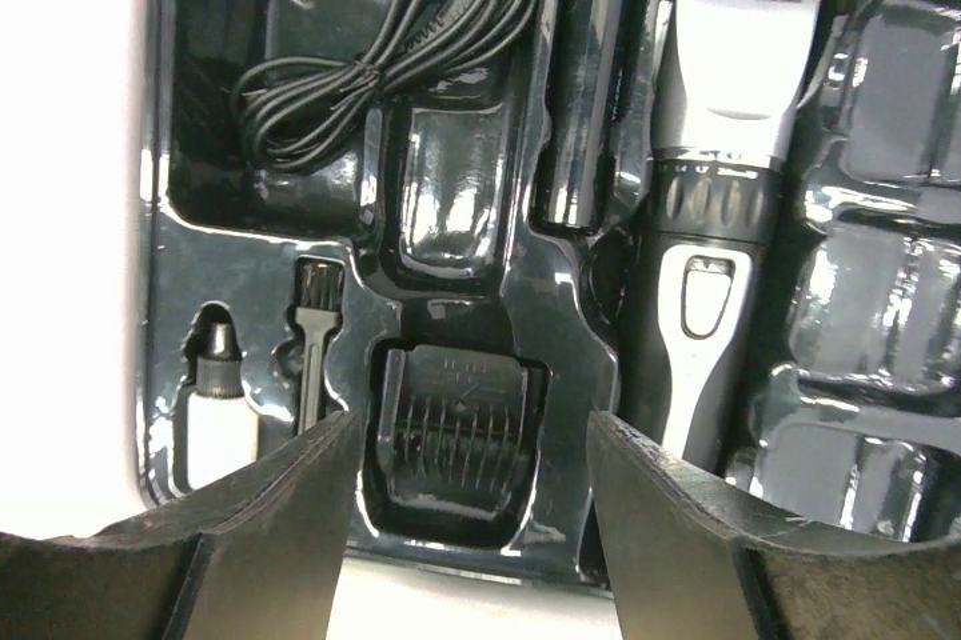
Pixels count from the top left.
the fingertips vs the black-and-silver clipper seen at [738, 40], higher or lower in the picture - lower
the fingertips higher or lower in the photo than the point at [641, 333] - lower
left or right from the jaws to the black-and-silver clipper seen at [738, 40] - right
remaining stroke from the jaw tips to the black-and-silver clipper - 3 inches
